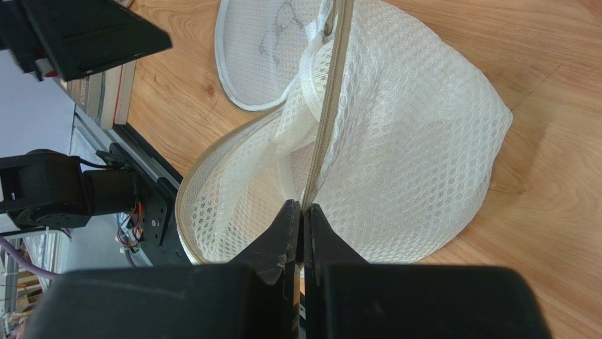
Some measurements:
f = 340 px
how far is the spot at (166, 159) from the spot at (446, 89) in real life
(Unit: cm) No need to be exact. Number only.
37
What's the distance to the spot at (446, 89) from the camera position? (Unit: cm) No need to be exact. Number only.
16
Compute the depth of the spot at (166, 159) in camera coordinates. (Unit: cm) No need to be exact. Number only.
44
Give an estimate of the distance between the spot at (500, 96) and the spot at (459, 336). (Unit: cm) No need to be exact. Number only.
20
How distant is the spot at (484, 152) from the spot at (487, 215)? (Unit: cm) No need to be exact. Number only.
5
Tell me how far into the scene the spot at (500, 96) sits, measured from the camera. (Unit: cm) No need to be exact. Number only.
19
